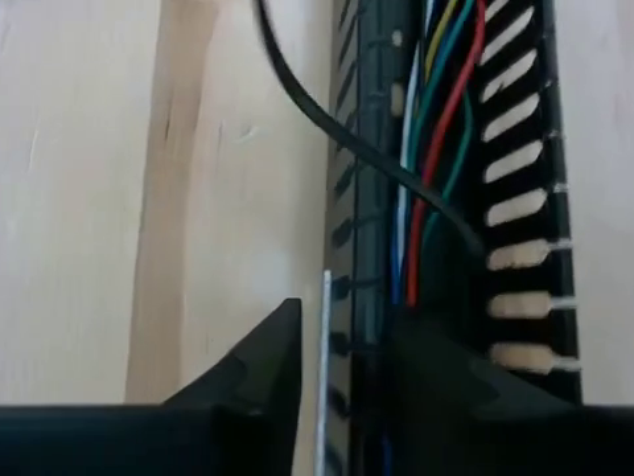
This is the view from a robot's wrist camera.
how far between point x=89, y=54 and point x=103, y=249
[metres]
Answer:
approximately 0.065 m
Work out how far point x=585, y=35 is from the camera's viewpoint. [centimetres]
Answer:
approximately 18.9 cm
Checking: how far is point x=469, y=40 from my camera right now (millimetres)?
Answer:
approximately 134 mm
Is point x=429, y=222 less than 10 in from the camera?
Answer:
yes
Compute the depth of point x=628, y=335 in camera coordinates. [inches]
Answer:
approximately 6.8 in
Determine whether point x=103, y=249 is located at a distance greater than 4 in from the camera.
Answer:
yes
